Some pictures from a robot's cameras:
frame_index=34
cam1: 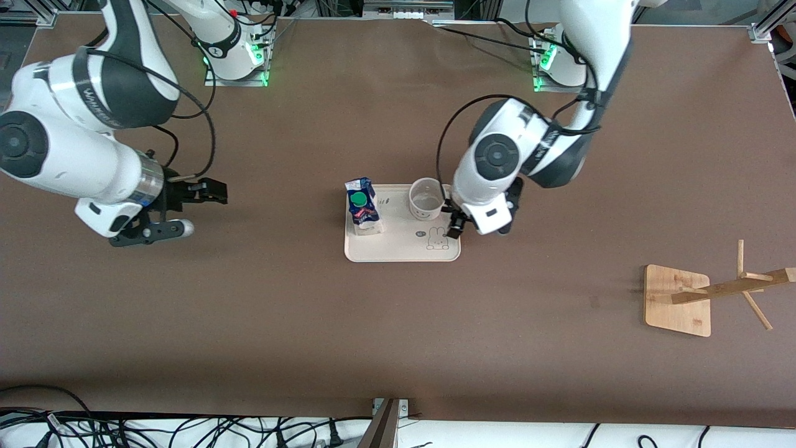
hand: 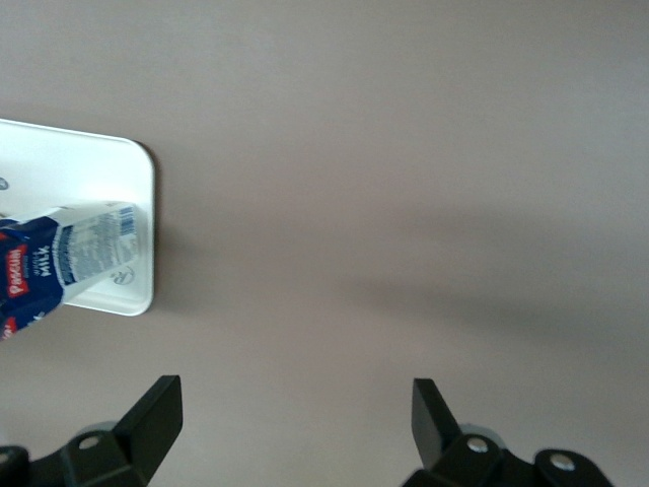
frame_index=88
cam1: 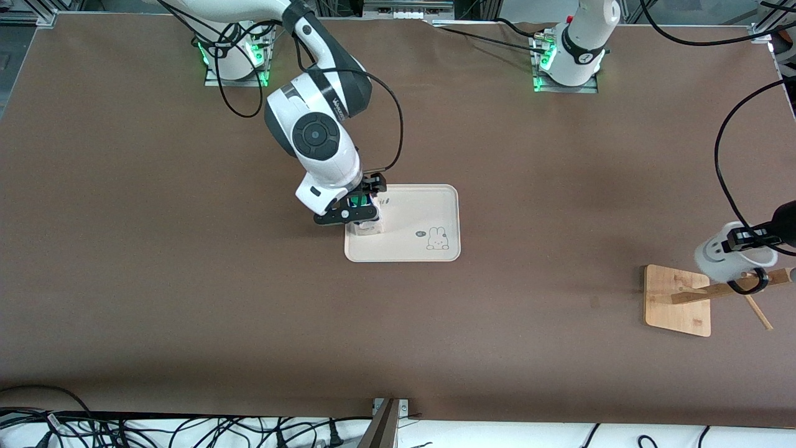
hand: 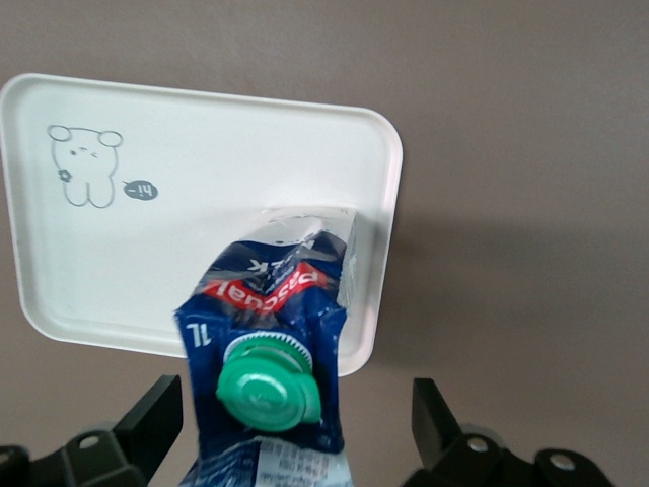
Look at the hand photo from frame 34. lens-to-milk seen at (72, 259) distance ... 38.5 centimeters.
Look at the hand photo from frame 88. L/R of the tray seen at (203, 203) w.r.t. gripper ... Left.
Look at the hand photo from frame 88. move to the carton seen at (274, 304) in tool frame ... 1.0 centimeters to the left / 3.7 centimeters up / 0.5 centimeters back.
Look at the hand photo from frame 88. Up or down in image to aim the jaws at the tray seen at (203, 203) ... Up.
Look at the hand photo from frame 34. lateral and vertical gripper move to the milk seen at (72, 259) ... 23.9 centimeters to the left / 2.0 centimeters up.
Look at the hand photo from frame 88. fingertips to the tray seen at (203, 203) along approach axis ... 16.4 centimeters.
